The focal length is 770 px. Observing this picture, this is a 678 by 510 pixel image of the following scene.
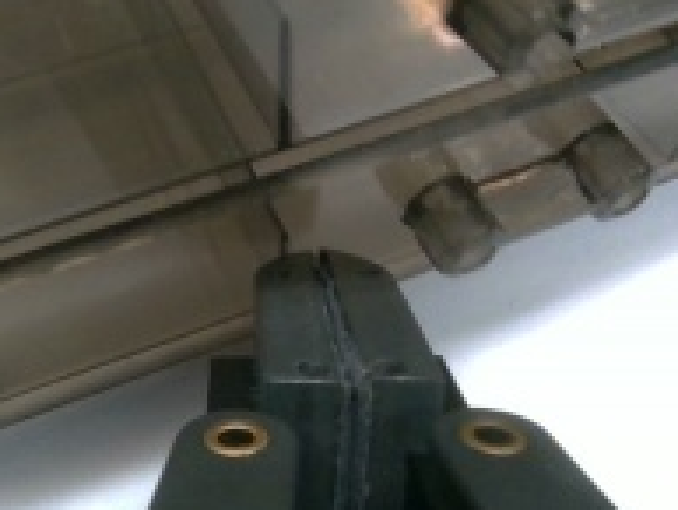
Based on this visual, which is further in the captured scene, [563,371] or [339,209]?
[563,371]

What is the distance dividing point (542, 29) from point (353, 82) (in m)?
0.021

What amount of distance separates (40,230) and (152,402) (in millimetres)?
40

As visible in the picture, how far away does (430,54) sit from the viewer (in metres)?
0.089

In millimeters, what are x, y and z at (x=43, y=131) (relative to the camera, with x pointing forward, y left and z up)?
(73, 29, 12)

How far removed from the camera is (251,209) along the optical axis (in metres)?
0.095

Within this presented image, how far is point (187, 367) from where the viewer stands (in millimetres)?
115

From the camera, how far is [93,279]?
9.5cm

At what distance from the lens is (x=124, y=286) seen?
9.9 centimetres

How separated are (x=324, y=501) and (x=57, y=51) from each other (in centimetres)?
4.9

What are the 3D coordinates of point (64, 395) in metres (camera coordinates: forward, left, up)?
(0.110, 0.041, -0.021)

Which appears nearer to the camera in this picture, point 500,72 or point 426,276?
point 500,72

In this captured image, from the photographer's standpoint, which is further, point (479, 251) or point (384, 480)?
point (479, 251)

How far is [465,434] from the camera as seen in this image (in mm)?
70

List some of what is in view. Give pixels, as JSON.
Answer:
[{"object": "clear latch knobs", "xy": [447, 223]}]

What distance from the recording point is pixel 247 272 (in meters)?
0.096

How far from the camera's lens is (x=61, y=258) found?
0.291 ft

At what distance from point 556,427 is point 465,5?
0.213 feet
